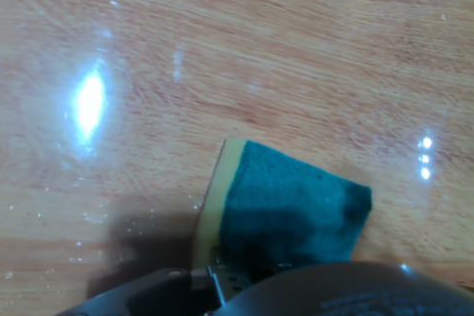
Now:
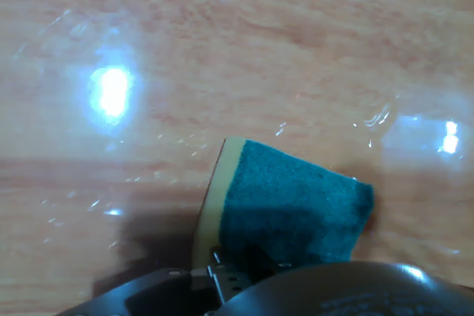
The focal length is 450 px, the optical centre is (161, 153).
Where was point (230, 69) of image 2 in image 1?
[183, 146]
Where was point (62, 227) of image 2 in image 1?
[1, 309]
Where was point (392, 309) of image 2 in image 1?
on the gripper
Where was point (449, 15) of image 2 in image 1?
[407, 96]
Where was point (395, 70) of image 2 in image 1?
[351, 151]
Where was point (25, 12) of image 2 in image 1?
out of view
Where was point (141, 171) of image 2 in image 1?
[87, 251]
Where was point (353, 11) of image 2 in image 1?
[310, 91]
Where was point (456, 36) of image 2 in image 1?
[414, 118]
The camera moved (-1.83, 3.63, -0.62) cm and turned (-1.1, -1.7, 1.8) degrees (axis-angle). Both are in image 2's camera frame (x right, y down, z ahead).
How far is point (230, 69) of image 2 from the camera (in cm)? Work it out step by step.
Same point in image 1: (183, 146)
Lens distortion: small
With the camera's turn undone = (183, 146) rotated by (1.1, 1.7, -1.8) degrees = (196, 136)
Disparity in y = 136 − 69 = 67 px
Pixels from centre = 136 − 153 = -17 px
Depth = (focal length × move down − pixels from centre × move ahead) / disparity = (450 × 3.63 − (-17) × (-0.62)) / 67 = (1633.5 − 10.54) / 67 = 1622.96 / 67 = 24.2 cm
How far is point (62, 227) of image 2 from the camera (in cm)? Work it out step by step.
Same point in image 1: (1, 309)
Lens distortion: small
With the camera's turn undone = (1, 309) rotated by (1.1, 1.7, -1.8) degrees = (22, 303)
Disparity in y = 303 − 227 = 76 px
Pixels from centre = 303 − 153 = 150 px
Depth = (focal length × move down − pixels from centre × move ahead) / disparity = (450 × 3.63 − 150 × (-0.62)) / 76 = (1633.5 − (-93)) / 76 = 1726.5 / 76 = 22.7 cm
